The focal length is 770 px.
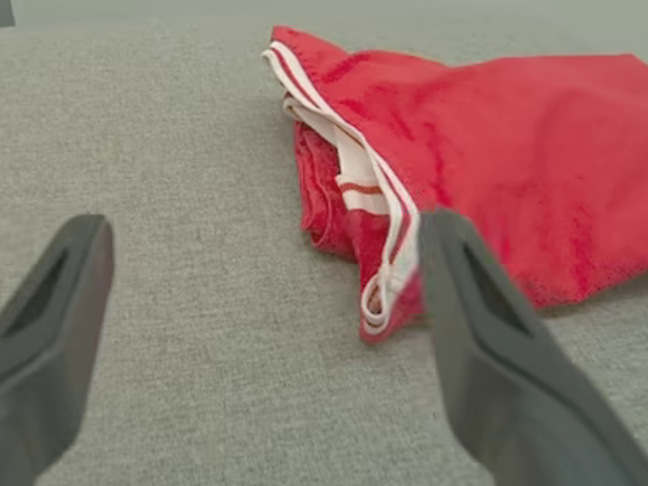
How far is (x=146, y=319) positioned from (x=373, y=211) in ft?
0.291

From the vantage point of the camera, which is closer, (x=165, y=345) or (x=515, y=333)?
(x=515, y=333)

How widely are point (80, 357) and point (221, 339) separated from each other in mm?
172

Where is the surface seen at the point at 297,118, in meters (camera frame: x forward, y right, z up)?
(0.344, -0.013, 0.056)

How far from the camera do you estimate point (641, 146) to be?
1.093 ft

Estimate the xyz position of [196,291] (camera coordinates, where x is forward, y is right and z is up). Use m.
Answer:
(0.276, -0.047, -0.018)

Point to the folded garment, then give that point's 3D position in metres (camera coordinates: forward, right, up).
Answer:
(546,163), at (0.314, 0.087, 0.032)

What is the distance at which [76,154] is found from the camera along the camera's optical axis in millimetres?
332

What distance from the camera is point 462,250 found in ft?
0.338

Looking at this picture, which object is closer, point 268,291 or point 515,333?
point 515,333

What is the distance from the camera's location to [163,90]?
15.19 inches

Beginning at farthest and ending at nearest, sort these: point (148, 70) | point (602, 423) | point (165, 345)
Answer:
point (148, 70) → point (165, 345) → point (602, 423)

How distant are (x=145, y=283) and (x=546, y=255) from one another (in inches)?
5.72

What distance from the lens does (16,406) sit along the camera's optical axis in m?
0.077

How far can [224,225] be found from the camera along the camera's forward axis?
0.305 m

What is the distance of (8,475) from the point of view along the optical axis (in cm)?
7.4

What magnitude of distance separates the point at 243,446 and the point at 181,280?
0.071 metres

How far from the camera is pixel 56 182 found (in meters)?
0.314
